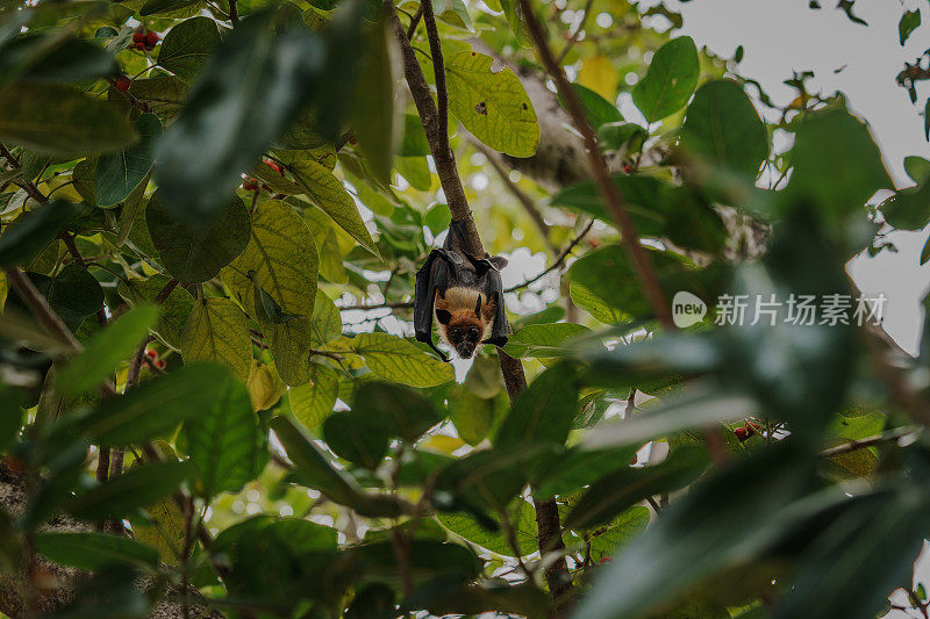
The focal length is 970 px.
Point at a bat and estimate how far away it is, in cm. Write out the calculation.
Position in the image: (459, 297)
Edges: (452, 222), (466, 358)
Size in pixels = √((466 − 452)² + (358 − 222)²) = 137 px
Real size ≈ 23.7 cm
Distance from the camera = focal length × real size / size in pixels = 970 × 23.7 / 137 = 167.8 cm
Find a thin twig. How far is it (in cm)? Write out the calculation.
Position in the image: (555, 263)
Edges: (505, 292), (593, 224)
Size in pixels = √((593 − 505)² + (292 − 224)²) = 111 px
Real size ≈ 16.8 cm
Distance from the camera = focal length × real size / size in pixels = 970 × 16.8 / 111 = 146.8 cm
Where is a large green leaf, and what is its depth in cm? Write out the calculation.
Position in the image: (236, 114)
Edges: (169, 209), (297, 26)
Size in pixels = √((297 − 169)² + (209 − 26)²) = 223 px
Real size ≈ 13.6 cm
Distance from the camera = focal length × real size / size in pixels = 970 × 13.6 / 223 = 59.2 cm
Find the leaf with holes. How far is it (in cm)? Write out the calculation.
Position in the image: (492, 103)
Edges: (451, 56), (533, 153)
Size in pixels = √((533 − 451)² + (153 − 56)²) = 127 px
Real size ≈ 15.8 cm
Distance from the camera = focal length × real size / size in pixels = 970 × 15.8 / 127 = 120.7 cm
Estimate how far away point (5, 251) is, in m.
0.672
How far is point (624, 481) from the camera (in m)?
0.692
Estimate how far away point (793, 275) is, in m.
0.566
